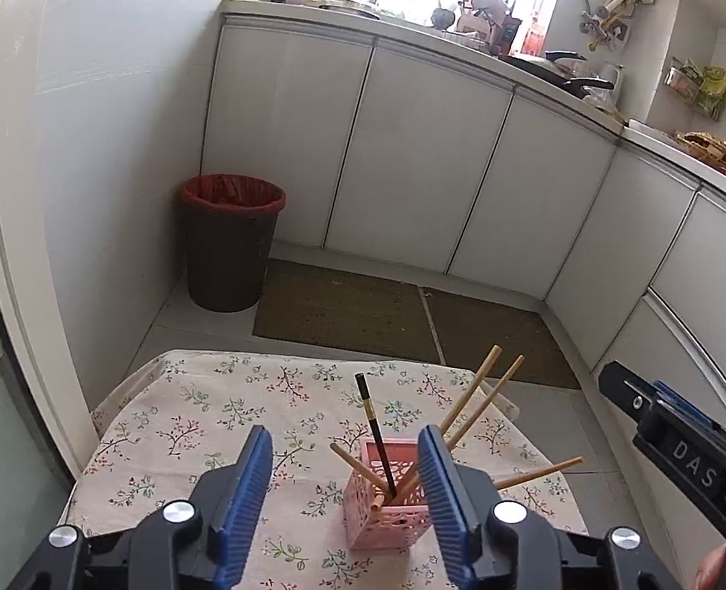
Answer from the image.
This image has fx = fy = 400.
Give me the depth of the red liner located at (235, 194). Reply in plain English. Relative to the camera, the red liner located at (235, 194) sits at a depth of 102.7 centimeters.
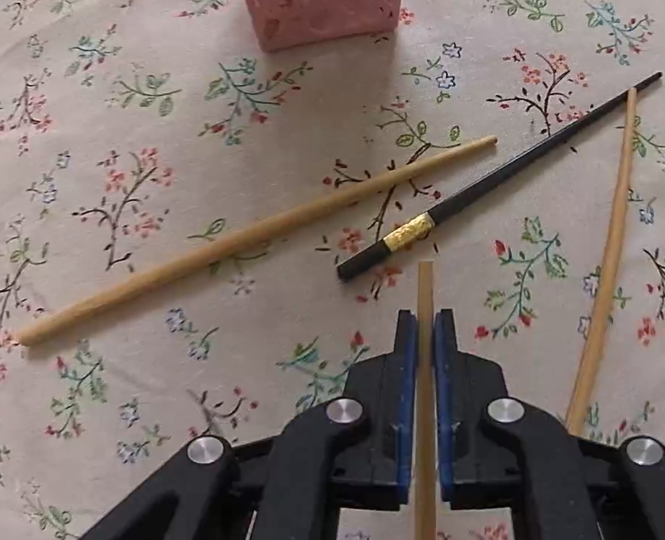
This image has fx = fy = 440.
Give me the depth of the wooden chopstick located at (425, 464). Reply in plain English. Relative to the camera, the wooden chopstick located at (425, 464) sits at a depth of 12.6 centimeters.
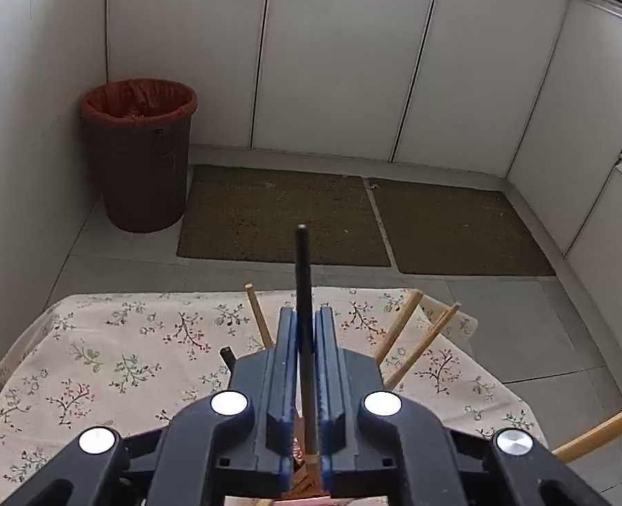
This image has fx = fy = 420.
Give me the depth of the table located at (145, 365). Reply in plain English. Relative to the camera, the table located at (145, 365) sits at a depth of 41.3 centimeters.
